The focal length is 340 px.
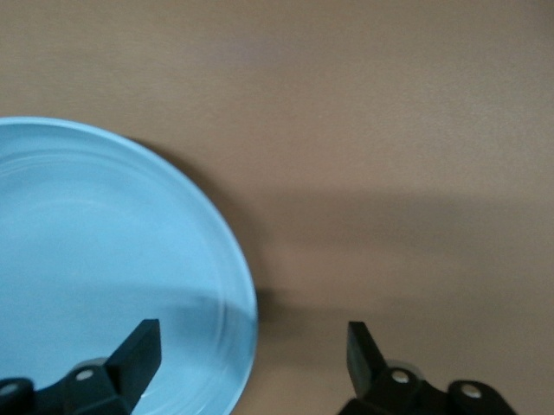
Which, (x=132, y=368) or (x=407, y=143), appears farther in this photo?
(x=407, y=143)

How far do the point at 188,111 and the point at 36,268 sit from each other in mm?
115

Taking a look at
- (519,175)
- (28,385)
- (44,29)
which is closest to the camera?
(28,385)

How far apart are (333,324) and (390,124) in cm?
11.7

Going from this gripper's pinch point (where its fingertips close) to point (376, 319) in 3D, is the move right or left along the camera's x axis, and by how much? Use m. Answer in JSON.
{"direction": "right", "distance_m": 0.067}

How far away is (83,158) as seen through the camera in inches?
6.35

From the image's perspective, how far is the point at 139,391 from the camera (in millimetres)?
128

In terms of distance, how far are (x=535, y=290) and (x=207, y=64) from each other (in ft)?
0.738

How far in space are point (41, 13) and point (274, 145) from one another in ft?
0.424

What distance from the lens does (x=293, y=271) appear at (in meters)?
0.188

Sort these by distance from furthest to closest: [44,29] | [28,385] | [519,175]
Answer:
[519,175], [44,29], [28,385]

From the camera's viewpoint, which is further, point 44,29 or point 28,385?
point 44,29

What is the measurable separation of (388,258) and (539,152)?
10.1 centimetres

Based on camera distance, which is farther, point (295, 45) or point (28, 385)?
point (295, 45)

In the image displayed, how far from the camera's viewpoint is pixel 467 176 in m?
0.183

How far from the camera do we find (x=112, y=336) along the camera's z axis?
182mm

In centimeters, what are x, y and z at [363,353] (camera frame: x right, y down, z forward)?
(3.0, 5.2, 12.1)

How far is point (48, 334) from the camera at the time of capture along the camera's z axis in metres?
0.181

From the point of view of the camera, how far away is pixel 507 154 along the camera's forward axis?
182 millimetres

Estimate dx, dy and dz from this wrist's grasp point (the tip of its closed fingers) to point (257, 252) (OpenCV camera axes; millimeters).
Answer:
(-1, -35, 22)

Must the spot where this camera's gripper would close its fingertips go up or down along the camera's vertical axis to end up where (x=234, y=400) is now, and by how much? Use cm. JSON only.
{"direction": "down", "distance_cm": 4.2}

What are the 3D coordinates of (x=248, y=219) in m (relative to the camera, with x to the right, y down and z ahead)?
(-0.016, 0.006, 0.182)

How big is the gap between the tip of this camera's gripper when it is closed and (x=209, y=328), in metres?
0.031

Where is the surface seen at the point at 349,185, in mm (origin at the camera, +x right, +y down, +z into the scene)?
(38, -13, 181)

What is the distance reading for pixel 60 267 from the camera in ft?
0.575

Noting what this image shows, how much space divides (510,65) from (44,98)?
0.241 m

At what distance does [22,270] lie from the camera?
0.174 meters
